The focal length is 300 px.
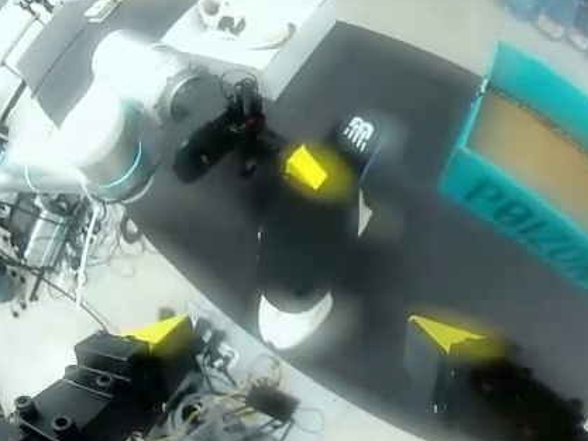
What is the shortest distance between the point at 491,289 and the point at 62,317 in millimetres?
2340

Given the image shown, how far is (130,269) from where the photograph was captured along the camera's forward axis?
4.846 feet

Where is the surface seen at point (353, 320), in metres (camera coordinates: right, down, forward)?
(0.097, 0.167, 0.469)

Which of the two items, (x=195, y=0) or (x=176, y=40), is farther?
(x=195, y=0)

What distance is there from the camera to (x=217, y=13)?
1.994 feet

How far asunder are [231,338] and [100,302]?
974 millimetres

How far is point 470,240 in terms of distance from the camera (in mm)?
453

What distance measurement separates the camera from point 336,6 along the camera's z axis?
1661 mm

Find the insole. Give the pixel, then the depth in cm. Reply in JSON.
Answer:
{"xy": [356, 141], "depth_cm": 31.6}

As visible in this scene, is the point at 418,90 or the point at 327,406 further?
the point at 327,406

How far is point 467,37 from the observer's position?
139.9 centimetres

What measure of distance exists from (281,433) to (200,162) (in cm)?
116.0

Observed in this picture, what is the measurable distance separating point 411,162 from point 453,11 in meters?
1.861

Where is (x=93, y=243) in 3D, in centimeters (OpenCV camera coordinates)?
(-127.5, 15.0, 158.4)

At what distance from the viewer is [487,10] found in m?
1.404

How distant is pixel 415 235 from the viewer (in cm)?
47.8

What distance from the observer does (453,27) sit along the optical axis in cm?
143.6

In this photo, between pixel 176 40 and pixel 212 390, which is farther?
pixel 212 390

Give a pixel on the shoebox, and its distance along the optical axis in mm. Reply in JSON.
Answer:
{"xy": [537, 226], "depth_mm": 345}
